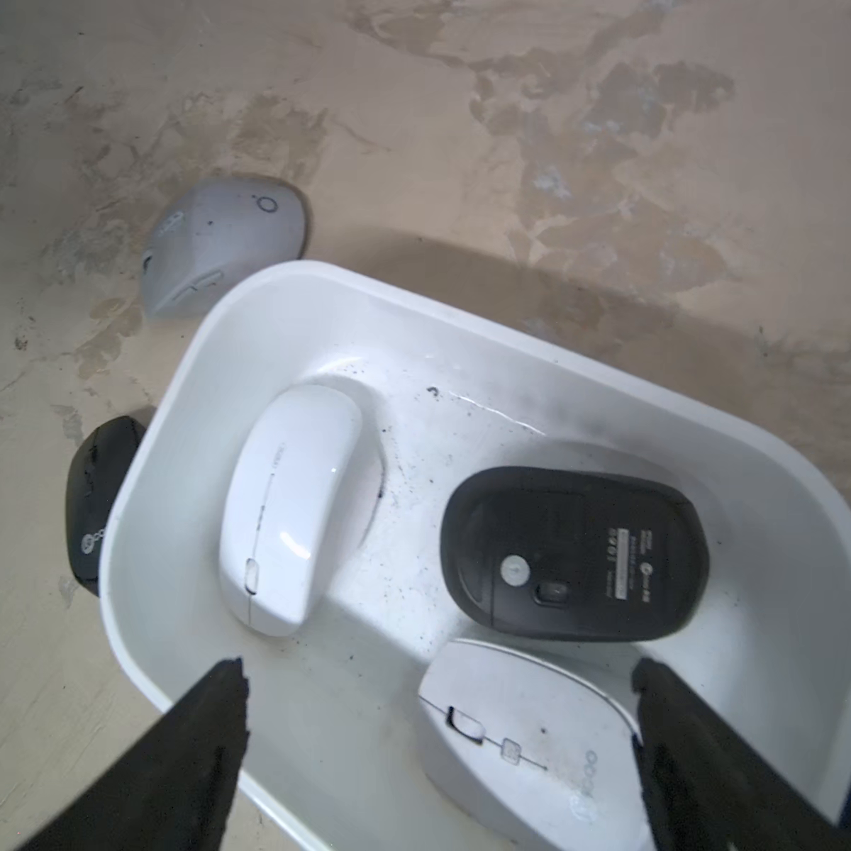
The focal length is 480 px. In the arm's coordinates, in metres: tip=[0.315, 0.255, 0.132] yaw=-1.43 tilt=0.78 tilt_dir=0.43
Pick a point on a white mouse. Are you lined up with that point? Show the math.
White mouse: at (308, 468)
Going straight down, the gripper lands at: (509, 635)
Offset right in the picture ~ -0.087 m
Offset up in the picture ~ 0.062 m
Picture right, in the arm's axes = (cos(yaw), sin(yaw)) = (cos(-1.43), sin(-1.43)) = (0.140, -0.990)
Picture up, in the arm's axes = (-sin(yaw), cos(yaw)) = (0.990, 0.140)
Move = offset right * picture right + offset up * picture up = -0.087 * (0.140, -0.990) + 0.062 * (0.990, 0.140) = (0.049, 0.095) m
Target = tip + move = (0.315, 0.255) + (0.049, 0.095) = (0.364, 0.350) m
Distance to move = sqrt(0.049**2 + 0.095**2) = 0.107 m
Lined up (within 0.02 m)? 0.107 >= 0.02, so no
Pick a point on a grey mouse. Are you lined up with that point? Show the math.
Grey mouse: at (232, 228)
Going straight down, the gripper lands at: (509, 635)
Offset right in the picture ~ -0.140 m
Offset up in the picture ~ 0.185 m
Picture right, in the arm's axes = (cos(yaw), sin(yaw)) = (cos(-1.43), sin(-1.43)) = (0.140, -0.990)
Picture up, in the arm's axes = (-sin(yaw), cos(yaw)) = (0.990, 0.140)
Move = offset right * picture right + offset up * picture up = -0.140 * (0.140, -0.990) + 0.185 * (0.990, 0.140) = (0.164, 0.165) m
Target = tip + move = (0.315, 0.255) + (0.164, 0.165) = (0.479, 0.420) m
Distance to move = sqrt(0.164**2 + 0.165**2) = 0.233 m
Lined up (within 0.02 m)? 0.233 >= 0.02, so no
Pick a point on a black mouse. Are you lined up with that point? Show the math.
Black mouse: at (100, 465)
Going straight down, the gripper lands at: (509, 635)
Offset right in the picture ~ -0.220 m
Offset up in the picture ~ 0.072 m
Picture right, in the arm's axes = (cos(yaw), sin(yaw)) = (cos(-1.43), sin(-1.43)) = (0.140, -0.990)
Picture up, in the arm's axes = (-sin(yaw), cos(yaw)) = (0.990, 0.140)
Move = offset right * picture right + offset up * picture up = -0.220 * (0.140, -0.990) + 0.072 * (0.990, 0.140) = (0.040, 0.228) m
Target = tip + move = (0.315, 0.255) + (0.040, 0.228) = (0.355, 0.483) m
Distance to move = sqrt(0.040**2 + 0.228**2) = 0.231 m
Lined up (within 0.02 m)? 0.231 >= 0.02, so no
